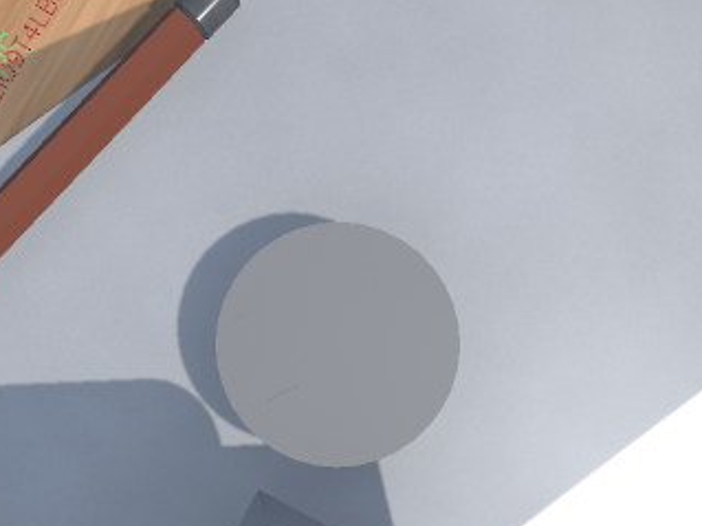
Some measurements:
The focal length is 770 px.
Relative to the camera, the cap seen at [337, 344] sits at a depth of 14.5 centimeters.
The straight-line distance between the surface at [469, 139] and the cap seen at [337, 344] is 5.2 centimeters.
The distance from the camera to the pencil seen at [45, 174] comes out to 14.2 centimeters.
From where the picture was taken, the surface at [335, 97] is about 16.1 centimeters away.
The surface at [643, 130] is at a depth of 17.1 centimeters.
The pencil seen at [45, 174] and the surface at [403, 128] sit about 7.2 centimeters from each other.
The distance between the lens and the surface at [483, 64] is 16.7 centimeters.
